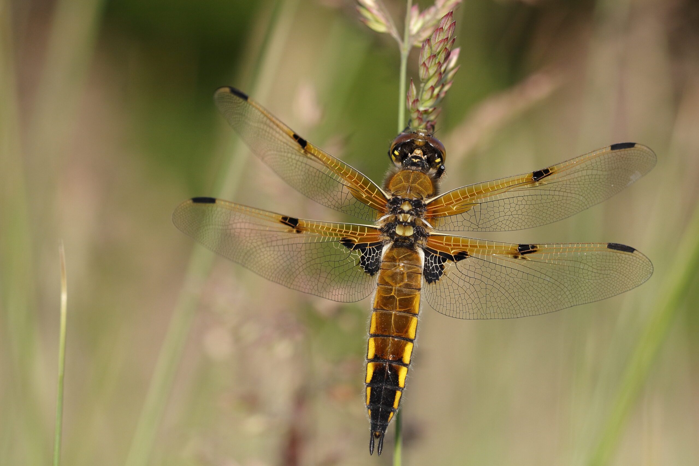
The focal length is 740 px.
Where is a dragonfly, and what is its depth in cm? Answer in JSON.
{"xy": [417, 237], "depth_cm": 11.3}
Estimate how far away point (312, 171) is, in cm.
11.6
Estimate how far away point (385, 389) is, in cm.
10.1
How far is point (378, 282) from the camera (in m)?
0.11
